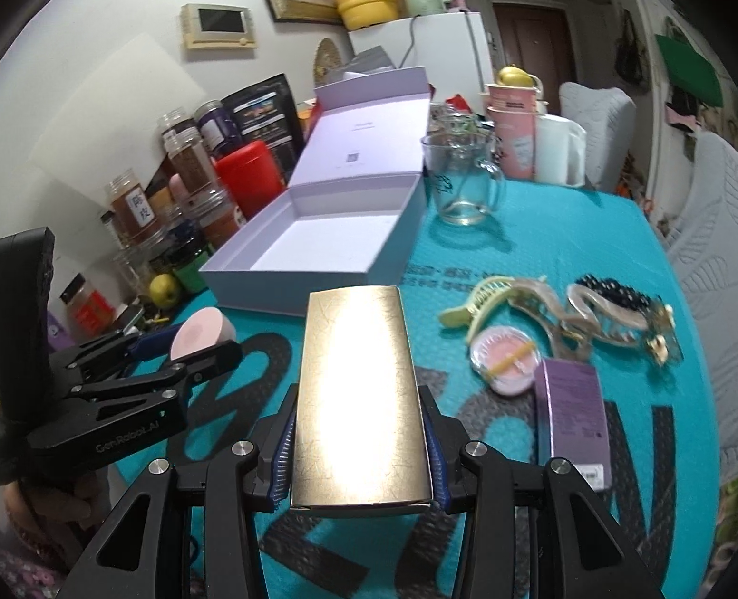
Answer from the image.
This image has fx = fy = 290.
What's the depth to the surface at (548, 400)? Roughly 14.5 centimeters.
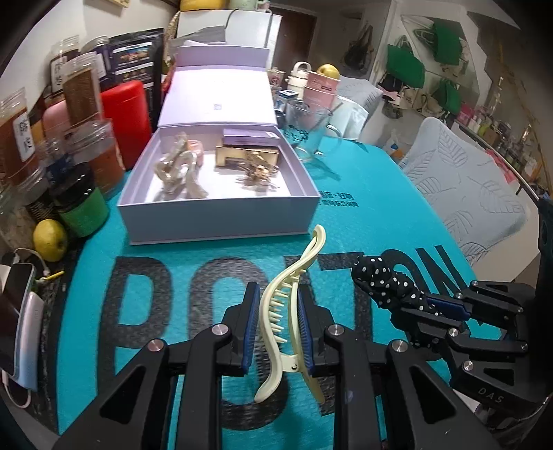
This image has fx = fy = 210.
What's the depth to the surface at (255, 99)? Roughly 36.2 centimeters.
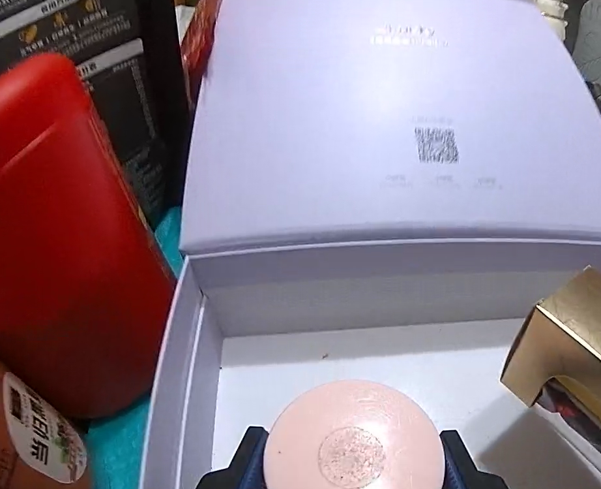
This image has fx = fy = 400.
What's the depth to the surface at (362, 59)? Roughly 19.2 centimeters.
